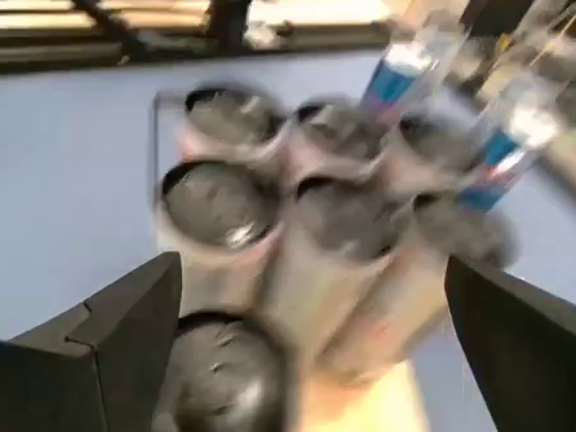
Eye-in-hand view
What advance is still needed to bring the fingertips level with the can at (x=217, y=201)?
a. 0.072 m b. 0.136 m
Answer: a
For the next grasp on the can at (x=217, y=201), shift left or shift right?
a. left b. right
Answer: a
